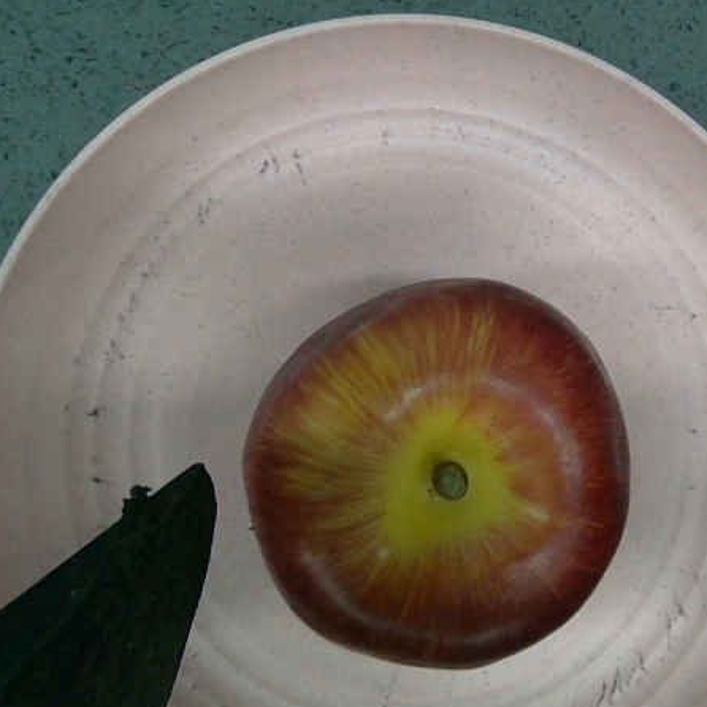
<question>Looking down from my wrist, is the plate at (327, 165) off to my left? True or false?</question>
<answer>True</answer>
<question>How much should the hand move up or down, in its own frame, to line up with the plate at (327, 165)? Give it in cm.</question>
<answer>The gripper's vertical error to the plate at (327, 165), expressed in its own frame, is 2.7 cm up.</answer>
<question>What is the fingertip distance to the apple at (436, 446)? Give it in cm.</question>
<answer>The apple at (436, 446) is located 1.1 cm from the end effector's fingertips.</answer>
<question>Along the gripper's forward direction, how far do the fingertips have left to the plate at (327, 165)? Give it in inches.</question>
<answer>For the fingertips to be even with the plate at (327, 165), the arm must advance 4.3 in.</answer>
